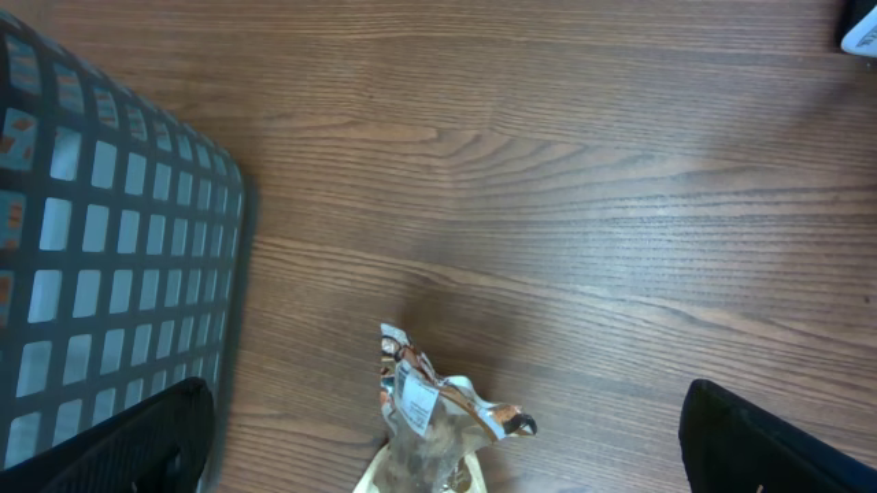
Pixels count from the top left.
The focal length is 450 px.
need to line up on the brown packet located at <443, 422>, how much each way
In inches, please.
0.1 in to the right, 6.7 in down
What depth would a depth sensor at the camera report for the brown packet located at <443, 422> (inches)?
12.0 in
